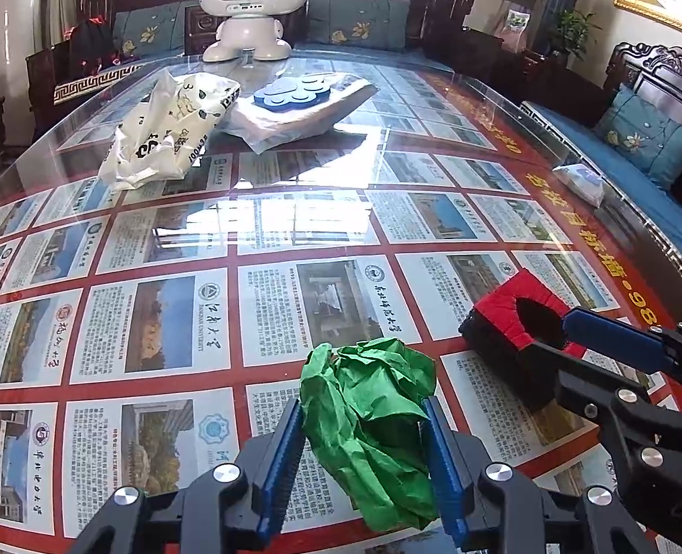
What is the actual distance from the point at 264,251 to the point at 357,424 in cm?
15.2

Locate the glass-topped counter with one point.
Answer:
(305, 227)

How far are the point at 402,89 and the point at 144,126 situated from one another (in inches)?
19.43

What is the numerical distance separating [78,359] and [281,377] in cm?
12.2

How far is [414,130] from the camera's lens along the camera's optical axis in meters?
0.426

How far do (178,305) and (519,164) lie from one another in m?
0.439

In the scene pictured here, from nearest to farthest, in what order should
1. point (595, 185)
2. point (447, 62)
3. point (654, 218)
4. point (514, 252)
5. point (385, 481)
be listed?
point (385, 481), point (514, 252), point (595, 185), point (654, 218), point (447, 62)

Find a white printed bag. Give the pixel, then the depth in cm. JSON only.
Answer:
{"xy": [163, 125], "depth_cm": 26.0}

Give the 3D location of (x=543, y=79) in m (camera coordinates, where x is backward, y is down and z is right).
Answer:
(-1.126, -0.878, 0.827)

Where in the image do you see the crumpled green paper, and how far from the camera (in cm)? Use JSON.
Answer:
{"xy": [370, 425], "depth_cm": 10.0}

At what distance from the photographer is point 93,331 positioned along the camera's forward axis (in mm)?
167

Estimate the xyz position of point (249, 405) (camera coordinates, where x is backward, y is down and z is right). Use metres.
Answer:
(-0.152, 0.059, -0.044)

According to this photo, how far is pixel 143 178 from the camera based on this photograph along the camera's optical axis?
24.2 cm

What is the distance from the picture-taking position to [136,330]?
0.563ft

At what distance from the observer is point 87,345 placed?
0.160 meters

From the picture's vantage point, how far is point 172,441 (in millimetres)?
133

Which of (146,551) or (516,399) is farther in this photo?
(516,399)

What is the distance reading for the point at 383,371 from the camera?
0.113 metres

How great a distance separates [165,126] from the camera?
261 millimetres

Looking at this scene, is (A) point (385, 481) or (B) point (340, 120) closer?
(A) point (385, 481)
